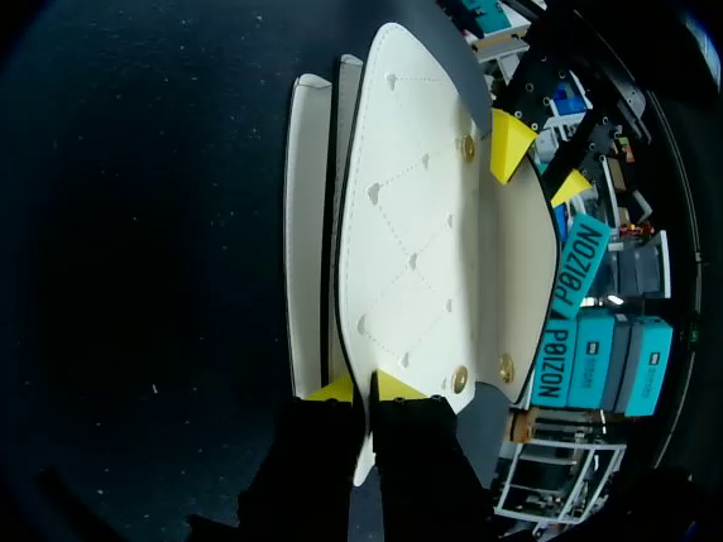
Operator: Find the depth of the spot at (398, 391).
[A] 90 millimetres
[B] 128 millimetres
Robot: [A] 90 millimetres
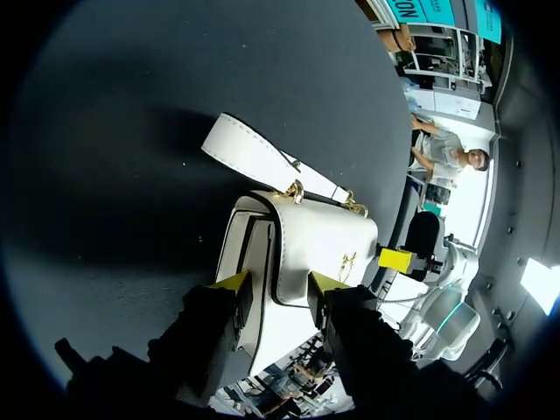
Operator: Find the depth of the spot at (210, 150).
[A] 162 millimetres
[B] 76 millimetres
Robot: [B] 76 millimetres
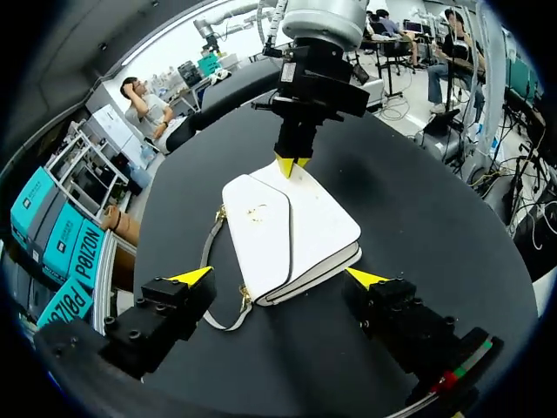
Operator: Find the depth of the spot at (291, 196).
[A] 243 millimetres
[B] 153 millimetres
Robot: [A] 243 millimetres
